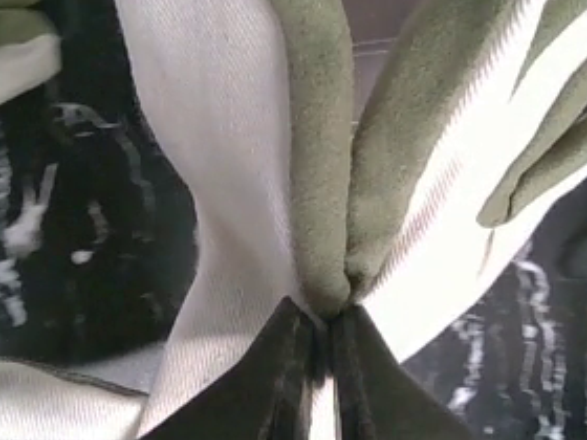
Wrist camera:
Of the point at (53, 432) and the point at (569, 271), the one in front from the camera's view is the point at (53, 432).
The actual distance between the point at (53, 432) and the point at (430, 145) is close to 10cm.
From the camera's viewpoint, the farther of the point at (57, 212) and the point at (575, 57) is the point at (57, 212).
